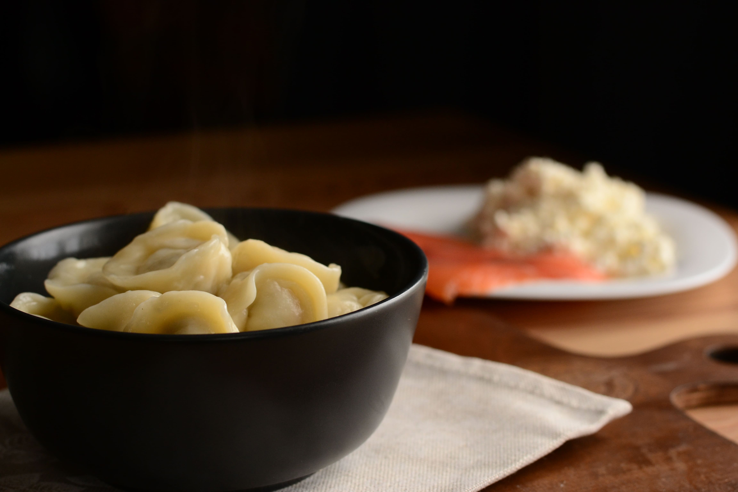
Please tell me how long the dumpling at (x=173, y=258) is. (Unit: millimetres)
Approx. 47 millimetres.
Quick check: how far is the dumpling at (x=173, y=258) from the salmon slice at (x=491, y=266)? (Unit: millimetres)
Approx. 240 millimetres.
